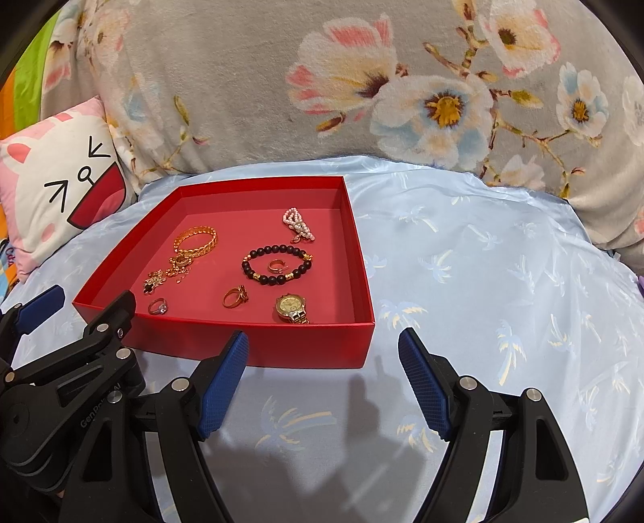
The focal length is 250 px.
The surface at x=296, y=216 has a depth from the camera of 29.6 cm.
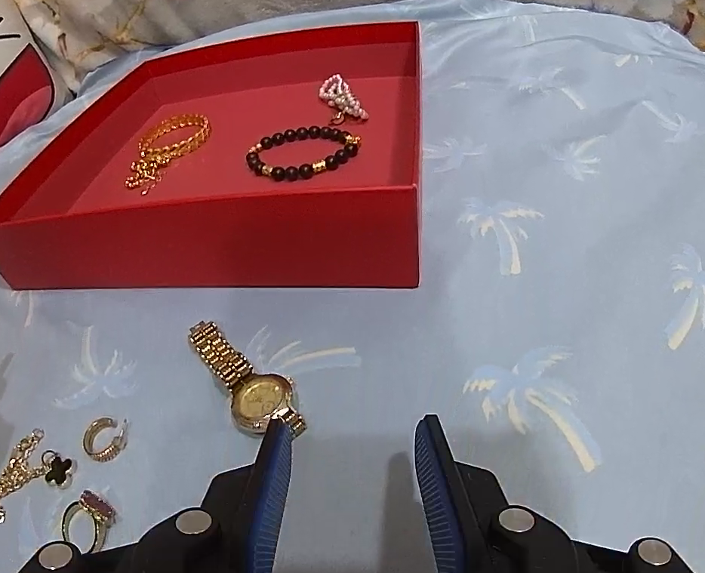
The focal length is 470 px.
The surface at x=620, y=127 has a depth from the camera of 25.8 cm.
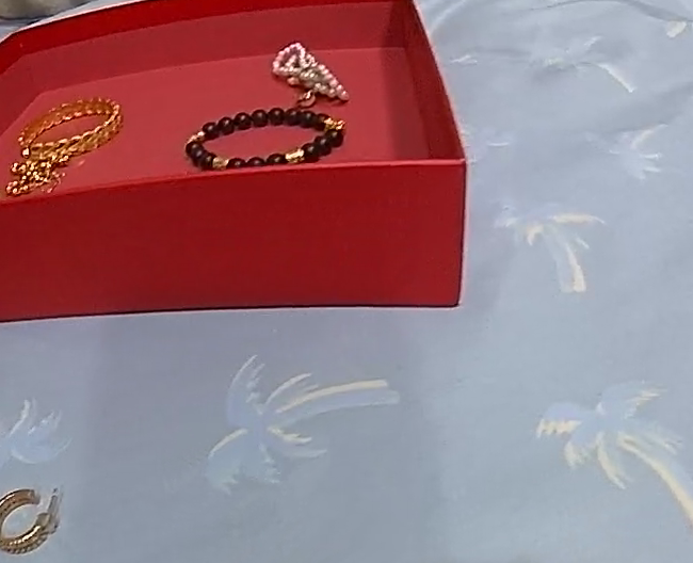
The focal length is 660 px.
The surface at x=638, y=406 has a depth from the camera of 16.7 cm.
